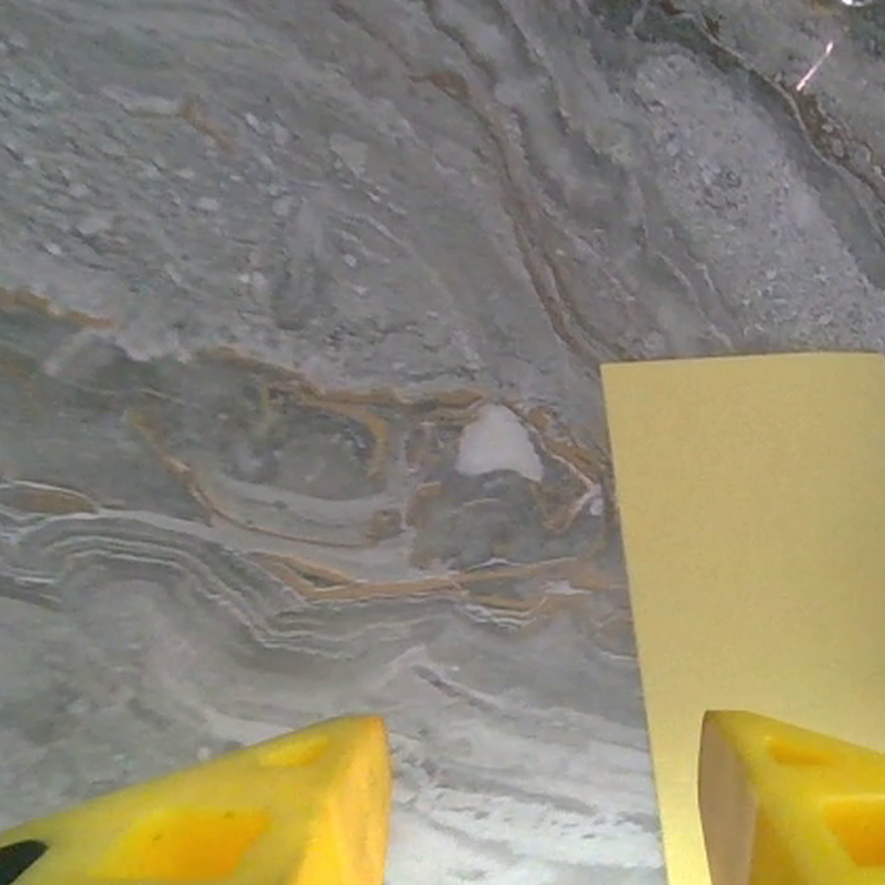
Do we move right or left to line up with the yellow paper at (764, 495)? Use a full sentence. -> The yellow paper at (764, 495) is positioned to the gripper's right.
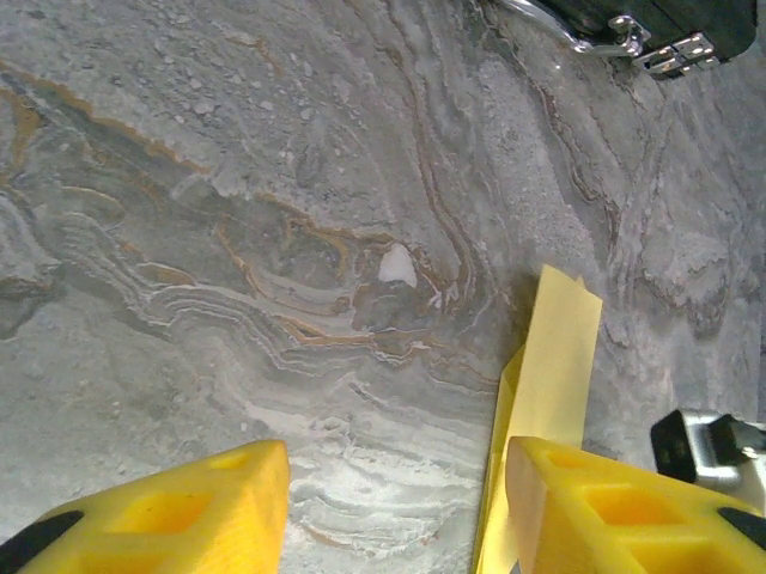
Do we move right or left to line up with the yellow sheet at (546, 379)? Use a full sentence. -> The yellow sheet at (546, 379) is positioned to the gripper's right.
